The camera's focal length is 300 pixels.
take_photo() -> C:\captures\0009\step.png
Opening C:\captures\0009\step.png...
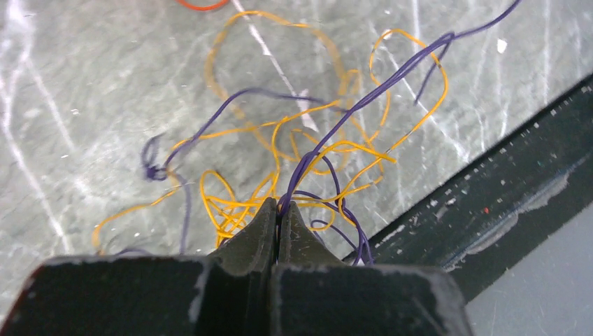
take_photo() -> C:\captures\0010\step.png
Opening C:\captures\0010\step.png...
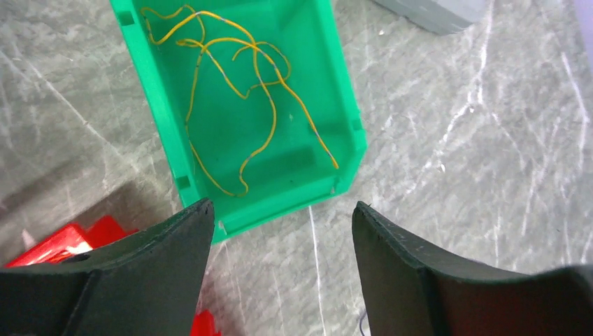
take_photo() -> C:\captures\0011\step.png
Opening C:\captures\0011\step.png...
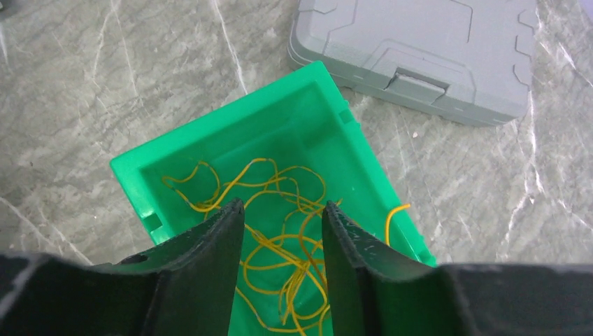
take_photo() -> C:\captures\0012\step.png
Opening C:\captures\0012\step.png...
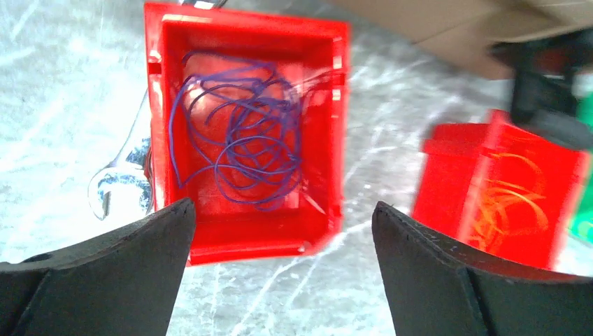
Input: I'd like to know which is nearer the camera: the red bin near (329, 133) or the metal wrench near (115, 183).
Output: The red bin.
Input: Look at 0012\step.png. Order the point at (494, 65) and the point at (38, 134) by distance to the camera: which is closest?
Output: The point at (38, 134).
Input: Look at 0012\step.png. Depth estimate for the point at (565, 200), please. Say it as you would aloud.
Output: Twenty-seven centimetres.
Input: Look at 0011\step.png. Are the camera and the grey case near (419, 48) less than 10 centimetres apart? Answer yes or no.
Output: No.
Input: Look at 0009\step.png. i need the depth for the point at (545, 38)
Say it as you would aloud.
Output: Twenty-six centimetres.
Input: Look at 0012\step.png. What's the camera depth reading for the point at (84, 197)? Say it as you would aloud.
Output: Twenty-four centimetres.
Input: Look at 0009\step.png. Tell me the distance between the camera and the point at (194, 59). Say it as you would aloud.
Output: Twenty centimetres.
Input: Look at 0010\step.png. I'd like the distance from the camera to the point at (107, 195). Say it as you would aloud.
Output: Twenty-three centimetres.
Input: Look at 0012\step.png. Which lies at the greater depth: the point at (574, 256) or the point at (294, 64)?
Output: The point at (574, 256).
